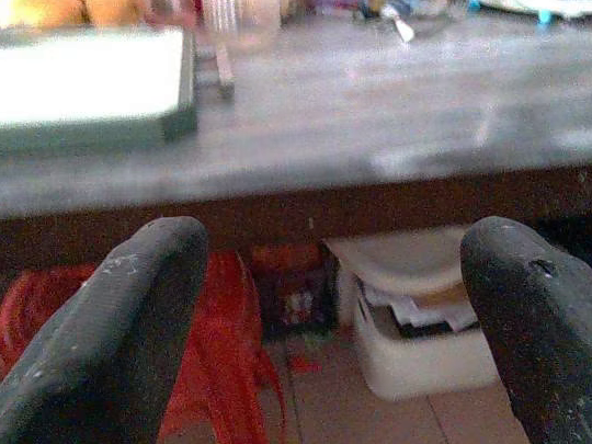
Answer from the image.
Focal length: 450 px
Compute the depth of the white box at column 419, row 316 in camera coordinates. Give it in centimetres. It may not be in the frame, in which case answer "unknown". 80.2cm
